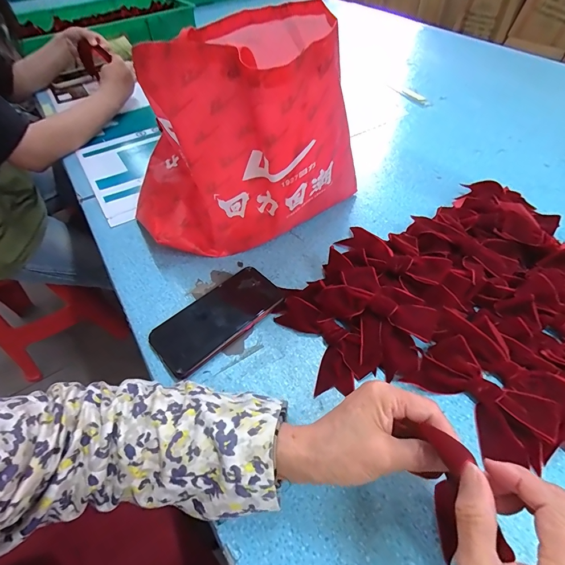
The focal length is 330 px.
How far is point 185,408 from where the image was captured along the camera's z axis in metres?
0.278

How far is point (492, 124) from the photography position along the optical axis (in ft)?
2.239

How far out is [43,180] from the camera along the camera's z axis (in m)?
0.742

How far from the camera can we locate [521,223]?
0.414 m

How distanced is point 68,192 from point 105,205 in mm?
391

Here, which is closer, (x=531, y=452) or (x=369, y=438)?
(x=369, y=438)

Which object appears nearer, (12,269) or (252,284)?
(252,284)

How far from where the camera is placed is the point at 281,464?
9.61 inches

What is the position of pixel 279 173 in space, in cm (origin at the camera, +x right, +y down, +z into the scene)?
(-0.3, -12.0, 35.8)

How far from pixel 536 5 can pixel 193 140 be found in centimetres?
237.3

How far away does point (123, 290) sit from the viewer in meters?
0.435

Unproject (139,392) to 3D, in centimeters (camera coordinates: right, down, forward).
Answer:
(-12.7, 9.8, 29.0)

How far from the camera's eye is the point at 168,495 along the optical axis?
0.263 metres

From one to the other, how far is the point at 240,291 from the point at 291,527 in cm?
32.0

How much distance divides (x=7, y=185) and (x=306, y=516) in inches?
34.23

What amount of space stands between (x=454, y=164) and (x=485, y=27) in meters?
2.061

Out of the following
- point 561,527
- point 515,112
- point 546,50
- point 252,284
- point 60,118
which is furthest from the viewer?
point 546,50

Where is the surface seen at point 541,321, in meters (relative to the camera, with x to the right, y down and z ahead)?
(0.295, 0.044, 0.371)

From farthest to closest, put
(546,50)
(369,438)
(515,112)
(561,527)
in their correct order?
(546,50)
(515,112)
(369,438)
(561,527)

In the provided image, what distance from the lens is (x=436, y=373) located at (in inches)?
13.24

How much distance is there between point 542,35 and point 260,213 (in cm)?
228.3

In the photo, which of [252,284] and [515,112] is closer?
[252,284]

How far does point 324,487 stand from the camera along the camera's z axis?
11.32 inches
